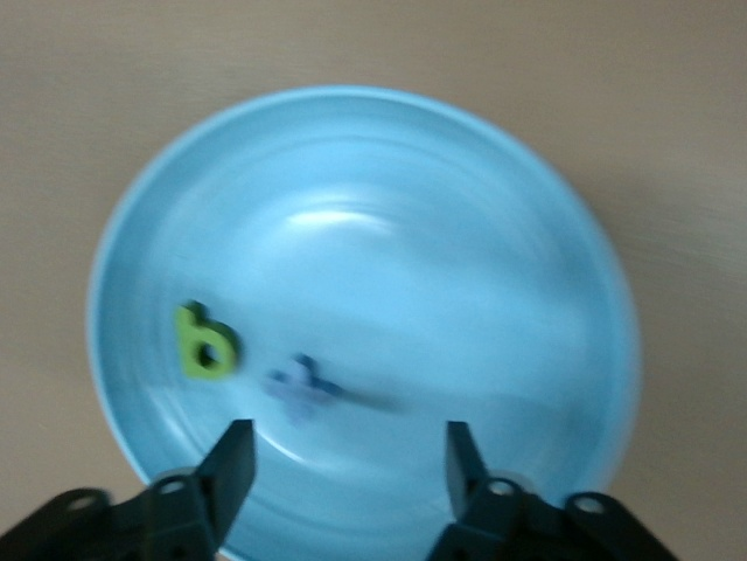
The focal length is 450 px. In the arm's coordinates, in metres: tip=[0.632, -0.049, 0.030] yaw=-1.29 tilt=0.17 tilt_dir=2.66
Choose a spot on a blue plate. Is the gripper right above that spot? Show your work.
Blue plate: pixel (409, 234)
Spot straight below the gripper: (360, 418)
Error right in the picture: about 0.021 m
Error up in the picture: about 0.078 m
Picture right, in the arm's axes = (cos(yaw), sin(yaw)) = (cos(-1.29), sin(-1.29)) = (0.277, -0.961)
Picture up, in the arm's axes = (-sin(yaw), cos(yaw)) = (0.961, 0.277)
Move = error right * picture right + error up * picture up = 0.021 * (0.277, -0.961) + 0.078 * (0.961, 0.277) = (0.081, 0.001) m
Target = tip + move = (0.632, -0.049) + (0.081, 0.001) = (0.713, -0.048) m
Distance to move = sqrt(0.081^2 + 0.001^2) = 0.081 m
Lined up (within 0.02 m)? 0.081 >= 0.02, so no
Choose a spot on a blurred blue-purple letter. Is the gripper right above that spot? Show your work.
Blurred blue-purple letter: pixel (307, 388)
Spot straight below the gripper: (360, 418)
Error right in the picture: about -0.022 m
Error up in the picture: about 0.014 m
Picture right, in the arm's axes = (cos(yaw), sin(yaw)) = (cos(-1.29), sin(-1.29)) = (0.277, -0.961)
Picture up, in the arm's axes = (-sin(yaw), cos(yaw)) = (0.961, 0.277)
Move = error right * picture right + error up * picture up = -0.022 * (0.277, -0.961) + 0.014 * (0.961, 0.277) = (0.007, 0.025) m
Target = tip + move = (0.632, -0.049) + (0.007, 0.025) = (0.639, -0.024) m
Distance to move = sqrt(0.007^2 + 0.025^2) = 0.026 m
Lined up (within 0.02 m)? 0.026 >= 0.02, so no
